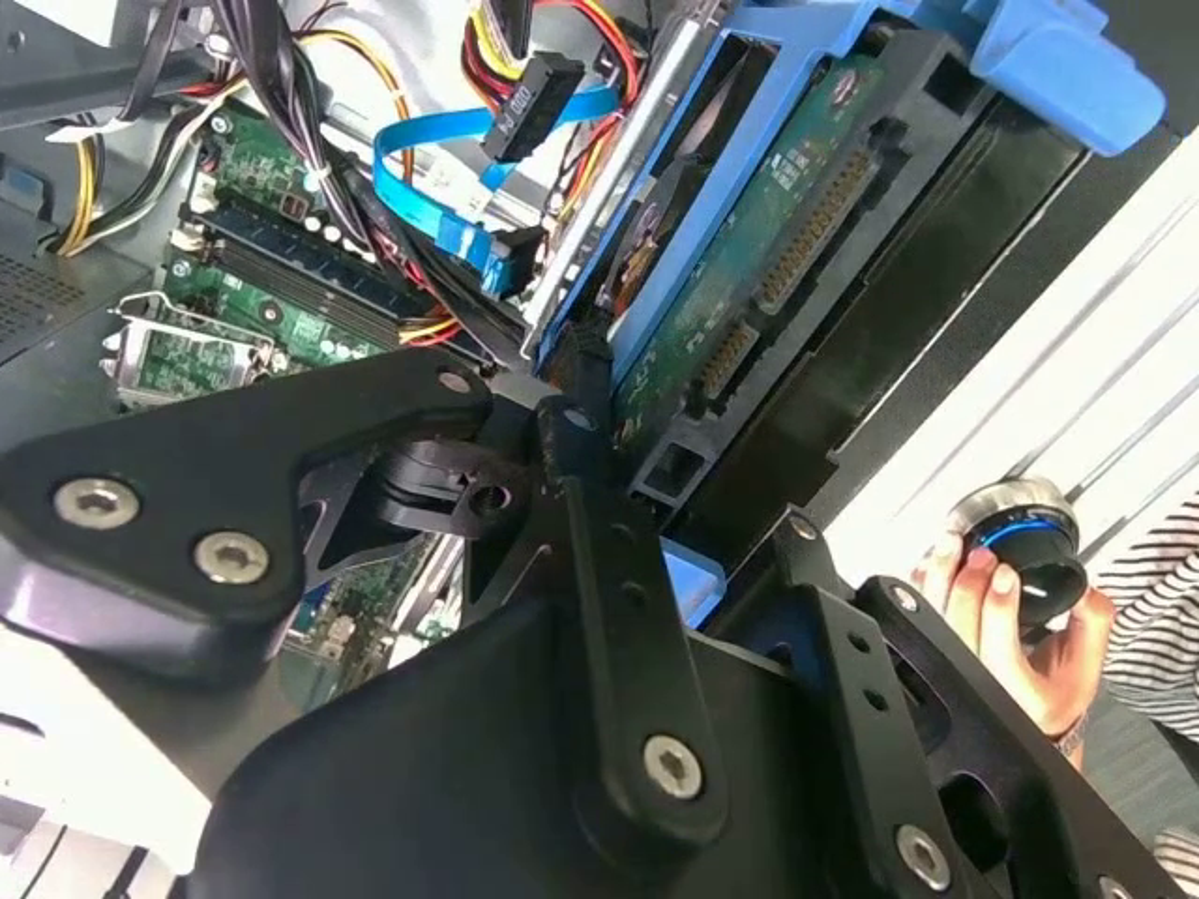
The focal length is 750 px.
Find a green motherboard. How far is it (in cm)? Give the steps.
Location: (694, 347)
Edges: (632, 453), (877, 62)
Size in the image = sqrt((877 - 632)^2 + (453 - 62)^2) = 461 px
Real size ≈ 6.7 cm
Distance from the camera = focal length * real size / size in the image = 750 * 6.7 / 461 = 10.9 cm
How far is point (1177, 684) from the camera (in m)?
0.72
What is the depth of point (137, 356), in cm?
34.4
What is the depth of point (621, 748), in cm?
6.2
